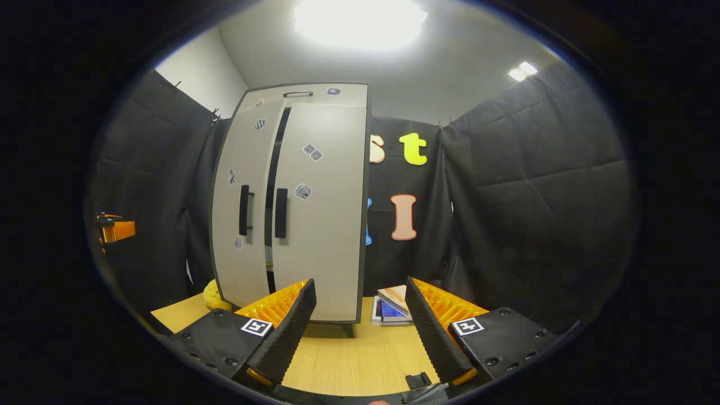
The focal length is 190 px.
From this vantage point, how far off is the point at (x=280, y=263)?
43 centimetres
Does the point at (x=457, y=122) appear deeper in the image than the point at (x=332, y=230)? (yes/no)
yes
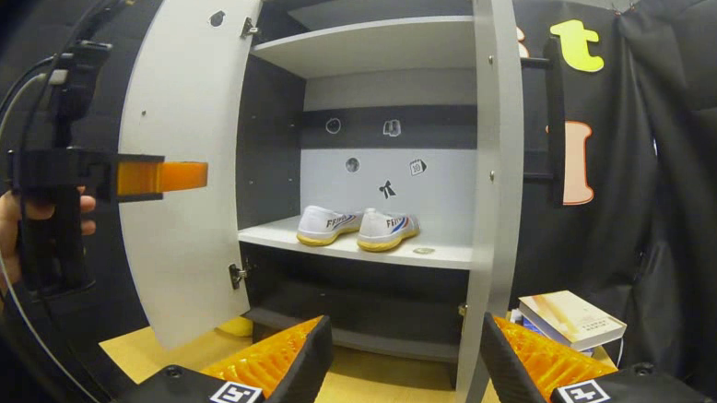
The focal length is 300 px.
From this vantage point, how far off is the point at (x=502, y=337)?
11 centimetres
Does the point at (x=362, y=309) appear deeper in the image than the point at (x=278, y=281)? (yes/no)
no
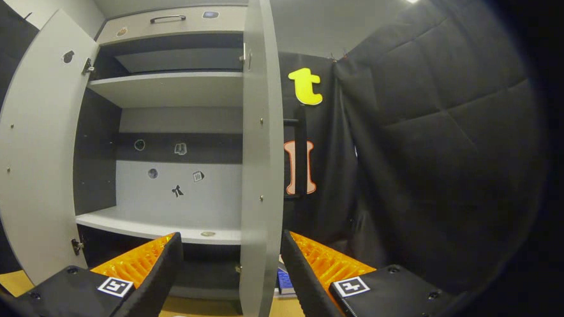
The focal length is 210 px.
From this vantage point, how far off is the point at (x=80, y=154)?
35 centimetres
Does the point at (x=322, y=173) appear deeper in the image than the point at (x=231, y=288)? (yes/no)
yes
